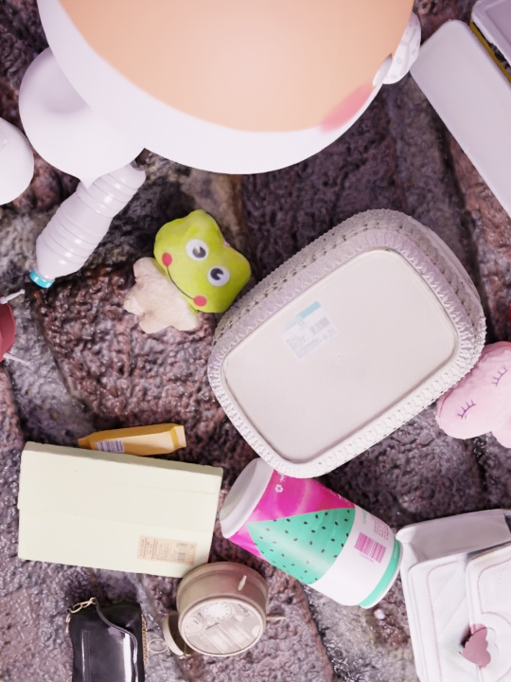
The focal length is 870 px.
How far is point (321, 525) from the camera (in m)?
0.786
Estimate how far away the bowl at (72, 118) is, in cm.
70.0
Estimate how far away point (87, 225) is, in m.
0.730
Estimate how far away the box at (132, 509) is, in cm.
83.6
